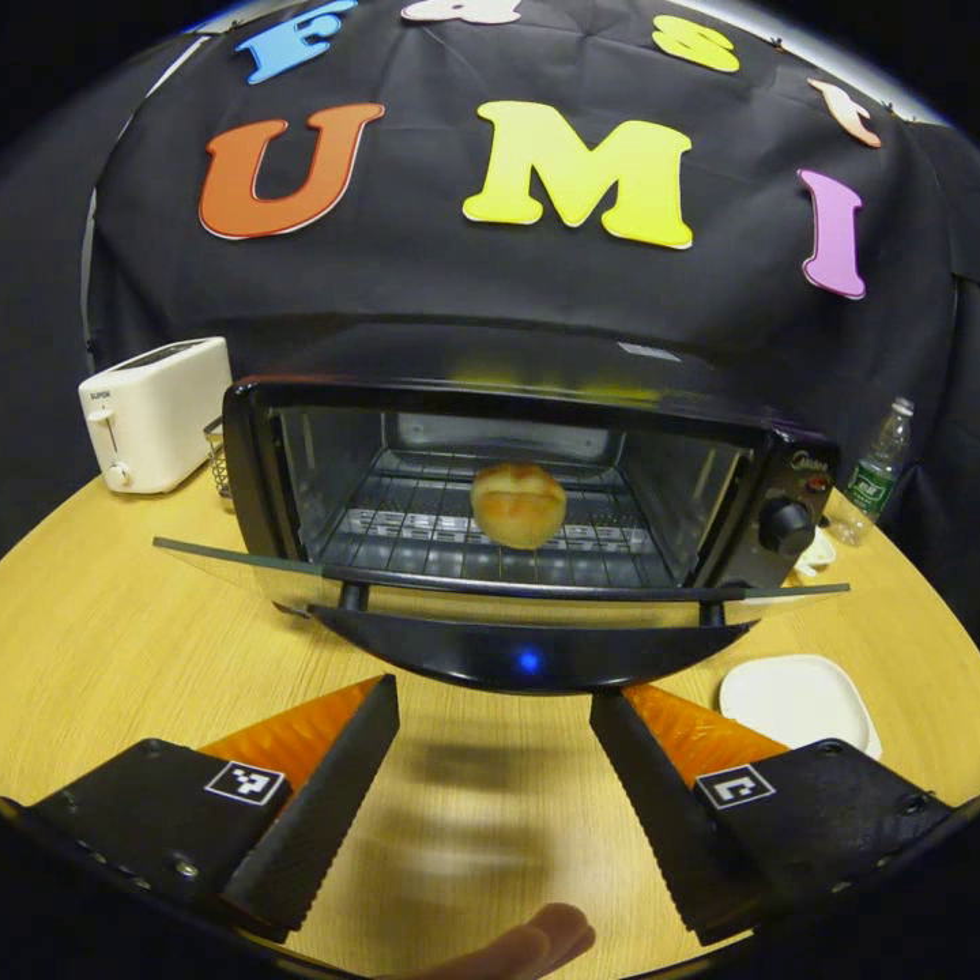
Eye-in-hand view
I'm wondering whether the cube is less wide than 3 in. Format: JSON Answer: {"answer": null}
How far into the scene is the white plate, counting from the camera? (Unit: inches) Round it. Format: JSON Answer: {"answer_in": 8}
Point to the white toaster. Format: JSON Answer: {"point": [154, 411]}
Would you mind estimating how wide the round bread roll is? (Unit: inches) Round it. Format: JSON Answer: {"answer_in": 2}
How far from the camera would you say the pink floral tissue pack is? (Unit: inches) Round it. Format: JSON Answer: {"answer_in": null}
